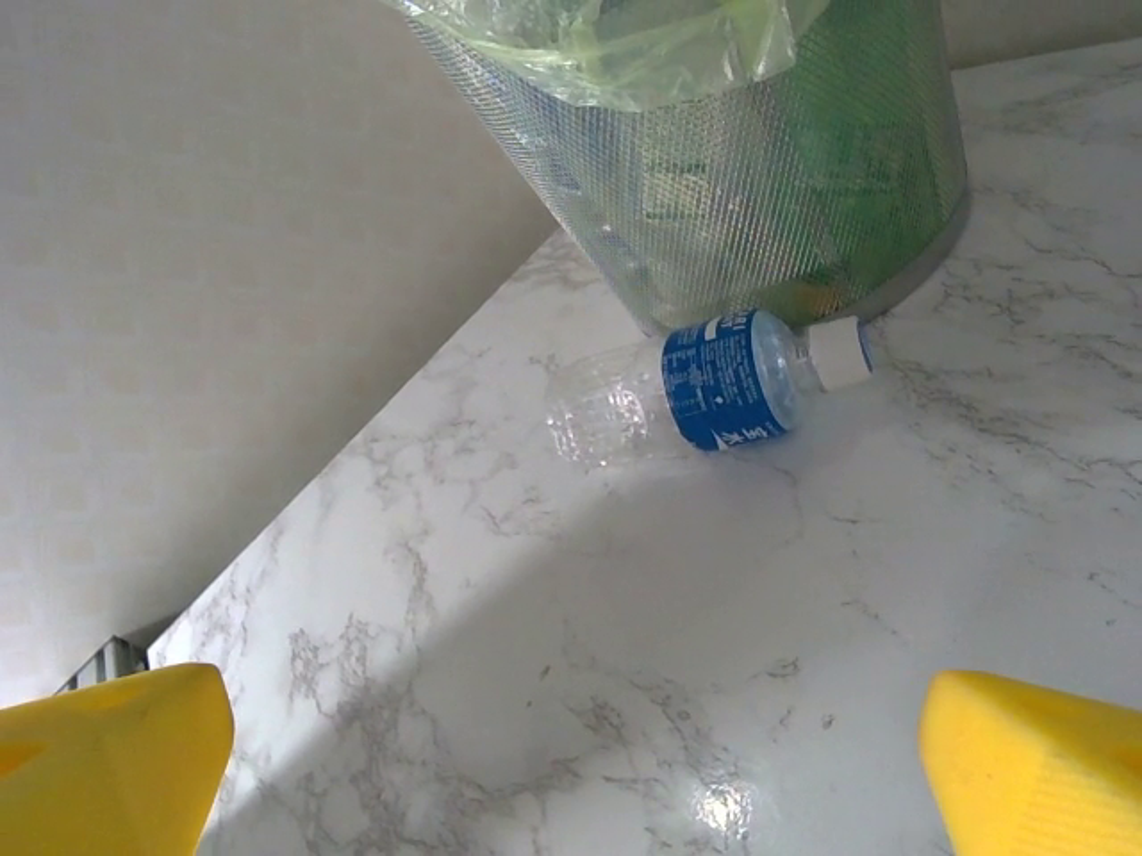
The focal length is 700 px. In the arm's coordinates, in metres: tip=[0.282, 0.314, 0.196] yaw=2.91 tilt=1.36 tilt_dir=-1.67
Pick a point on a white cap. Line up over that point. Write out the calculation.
White cap: pixel (839, 352)
Spot straight below the gripper: below the picture
Error right in the picture ≈ 0.057 m
Error up in the picture ≈ 0.216 m
Picture right, in the arm's axes = (cos(yaw), sin(yaw)) = (cos(2.91), sin(2.91)) = (-0.973, 0.230)
Picture up, in the arm's axes = (-sin(yaw), cos(yaw)) = (-0.230, -0.973)
Move = error right × picture right + error up × picture up = 0.057 × (-0.973, 0.230) + 0.216 × (-0.230, -0.973) = (-0.105, -0.197) m
New position = tip + move = (0.282, 0.314) + (-0.105, -0.197) = (0.177, 0.117) m
Length of the move = √((-0.105)² + (-0.197)²) = 0.223 m
Already lined up (within 0.02 m)? 0.223 ≥ 0.02, so no
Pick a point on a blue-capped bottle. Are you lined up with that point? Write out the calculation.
Blue-capped bottle: pixel (727, 382)
Spot straight below the gripper: below the picture
Error right in the picture ≈ 0.008 m
Error up in the picture ≈ 0.215 m
Picture right, in the arm's axes = (cos(yaw), sin(yaw)) = (cos(2.91), sin(2.91)) = (-0.973, 0.230)
Picture up, in the arm's axes = (-sin(yaw), cos(yaw)) = (-0.230, -0.973)
Move = error right × picture right + error up × picture up = 0.008 × (-0.973, 0.230) + 0.215 × (-0.230, -0.973) = (-0.057, -0.207) m
New position = tip + move = (0.282, 0.314) + (-0.057, -0.207) = (0.225, 0.107) m
Length of the move = √((-0.057)² + (-0.207)²) = 0.215 m
Lined up (within 0.02 m)? 0.215 ≥ 0.02, so no
